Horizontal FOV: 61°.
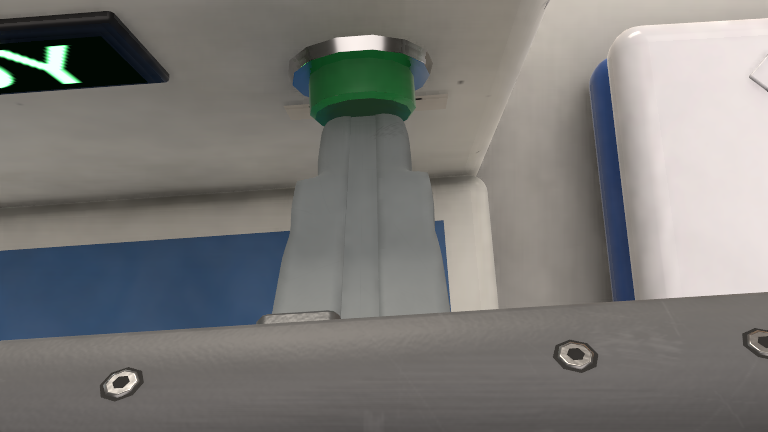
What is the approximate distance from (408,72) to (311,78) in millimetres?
23

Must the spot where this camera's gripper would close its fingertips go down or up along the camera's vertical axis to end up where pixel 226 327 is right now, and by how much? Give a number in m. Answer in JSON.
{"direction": "down", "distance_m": 0.030}

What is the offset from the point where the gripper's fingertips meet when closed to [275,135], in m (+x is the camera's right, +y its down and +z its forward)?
(-0.030, -0.009, 0.044)

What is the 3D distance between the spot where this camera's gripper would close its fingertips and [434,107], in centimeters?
3.6

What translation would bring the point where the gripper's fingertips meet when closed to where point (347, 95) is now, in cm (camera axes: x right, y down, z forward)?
(-0.4, -1.1, -1.7)

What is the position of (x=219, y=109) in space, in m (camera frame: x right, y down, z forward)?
(-0.046, -0.030, 0.181)

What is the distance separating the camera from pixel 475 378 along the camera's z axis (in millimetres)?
69

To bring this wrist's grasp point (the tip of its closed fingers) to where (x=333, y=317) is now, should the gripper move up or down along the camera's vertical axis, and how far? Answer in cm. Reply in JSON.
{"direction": "down", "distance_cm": 3.1}

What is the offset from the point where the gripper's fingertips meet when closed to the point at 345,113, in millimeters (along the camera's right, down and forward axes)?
(-5, -8, -7)

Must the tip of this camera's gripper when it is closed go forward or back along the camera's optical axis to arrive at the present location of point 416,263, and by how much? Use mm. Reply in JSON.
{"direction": "back", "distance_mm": 56}

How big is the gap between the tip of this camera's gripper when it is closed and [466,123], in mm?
55

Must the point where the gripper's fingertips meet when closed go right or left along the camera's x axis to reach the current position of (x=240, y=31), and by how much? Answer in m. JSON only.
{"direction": "left", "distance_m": 0.026}

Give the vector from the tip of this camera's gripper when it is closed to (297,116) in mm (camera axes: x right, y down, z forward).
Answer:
(-21, -13, 26)

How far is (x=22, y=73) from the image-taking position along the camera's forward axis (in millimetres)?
144

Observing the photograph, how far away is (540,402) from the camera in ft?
0.217

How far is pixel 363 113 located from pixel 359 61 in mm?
14

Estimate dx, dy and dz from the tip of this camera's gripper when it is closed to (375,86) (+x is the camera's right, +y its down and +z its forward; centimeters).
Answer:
(0.2, -1.3, -1.7)

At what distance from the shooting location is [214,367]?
0.073 meters

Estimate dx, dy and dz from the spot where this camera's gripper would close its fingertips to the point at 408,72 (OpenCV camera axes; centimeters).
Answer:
(1.0, -1.8, -0.9)

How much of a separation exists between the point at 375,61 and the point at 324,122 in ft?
0.072
